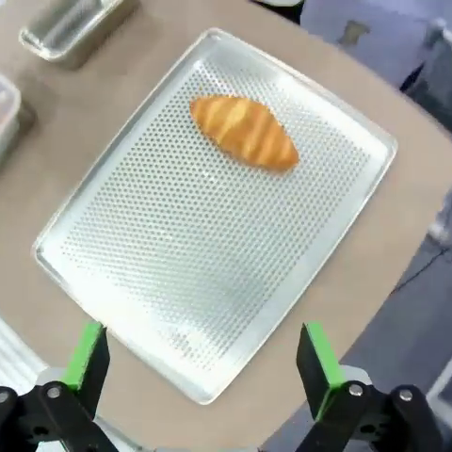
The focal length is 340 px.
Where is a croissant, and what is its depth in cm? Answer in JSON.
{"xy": [242, 130], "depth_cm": 37.2}
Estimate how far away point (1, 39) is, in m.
0.488
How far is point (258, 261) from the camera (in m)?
0.403
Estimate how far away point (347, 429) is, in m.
0.076
